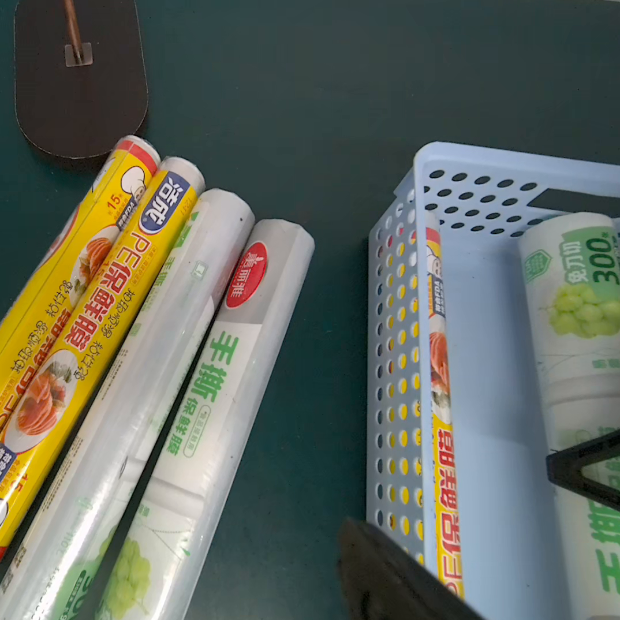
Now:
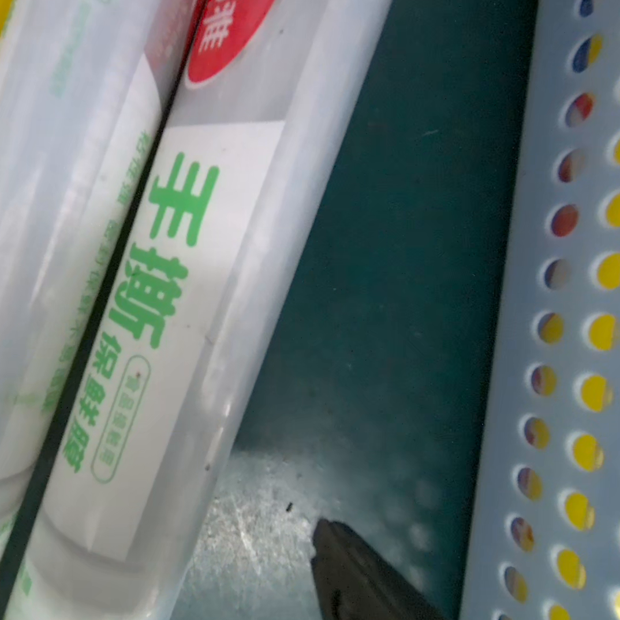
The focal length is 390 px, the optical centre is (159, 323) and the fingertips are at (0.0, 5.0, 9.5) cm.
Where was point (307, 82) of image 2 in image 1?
[270, 312]
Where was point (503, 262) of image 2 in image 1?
[368, 393]
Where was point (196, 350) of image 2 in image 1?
[229, 404]
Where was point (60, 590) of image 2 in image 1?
[166, 508]
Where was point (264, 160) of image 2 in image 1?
[254, 337]
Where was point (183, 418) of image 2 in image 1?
[223, 431]
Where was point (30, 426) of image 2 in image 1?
[153, 436]
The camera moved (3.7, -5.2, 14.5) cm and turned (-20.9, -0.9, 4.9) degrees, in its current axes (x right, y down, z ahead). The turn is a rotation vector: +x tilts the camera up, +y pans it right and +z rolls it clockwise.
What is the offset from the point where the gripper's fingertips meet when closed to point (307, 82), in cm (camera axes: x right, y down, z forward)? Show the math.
Same point in image 1: (270, 312)
Lens distortion: small, but non-square pixels can throw off triangulation
Depth ≈ 8.9 cm
Right of the camera ≈ 3.4 cm
Down from the camera ≈ -5.1 cm
Offset = (right, down, depth) − fingertips = (3.4, -5.1, 8.9) − (0.0, 5.0, 9.5) = (3.4, -10.1, -0.6) cm
Between the fingers? no
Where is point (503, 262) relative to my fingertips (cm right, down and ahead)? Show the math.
Same point in image 1: (368, 393)
Lens distortion: small
Without the rotation = (368, 393) rotated by (20.9, 0.9, -4.9) degrees = (377, 230)
Disparity in x = 377 − 503 = -126 px
Pixels from centre = 377 − 159 = 218 px
Depth = (focal length × move right − pixels from centre × move ahead) ÷ disparity = (390 × 3.7 − 218 × 14.5) ÷ (-126) = (1443 − 3161) ÷ (-126) = -1718 ÷ (-126) = 13.6 cm
Right of the camera ≈ 12.1 cm
Down from the camera ≈ -2.0 cm
Offset = (right, down, depth) − fingertips = (12.1, -2.0, 13.6) − (0.0, 5.0, 9.5) = (12.1, -7.0, 4.1) cm
Between the fingers? no
